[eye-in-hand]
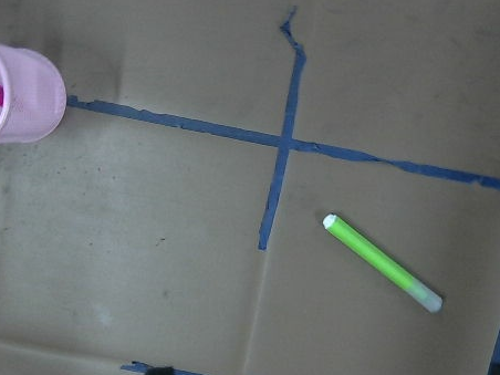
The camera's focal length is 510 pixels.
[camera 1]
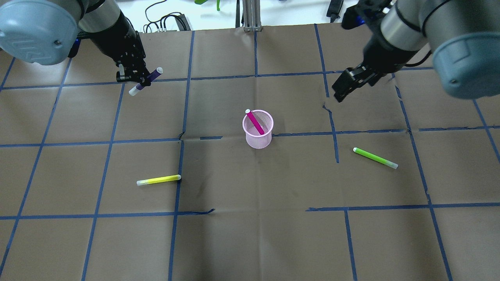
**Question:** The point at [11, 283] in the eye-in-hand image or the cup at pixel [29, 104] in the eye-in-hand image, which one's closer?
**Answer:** The cup at pixel [29, 104] in the eye-in-hand image

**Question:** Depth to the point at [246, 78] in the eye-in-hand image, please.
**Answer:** Approx. 45.5 centimeters

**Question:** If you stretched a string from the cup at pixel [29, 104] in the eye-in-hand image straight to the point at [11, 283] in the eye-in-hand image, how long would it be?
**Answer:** Approx. 19.0 centimeters

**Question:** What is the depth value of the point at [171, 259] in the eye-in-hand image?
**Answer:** Approx. 48.5 centimeters

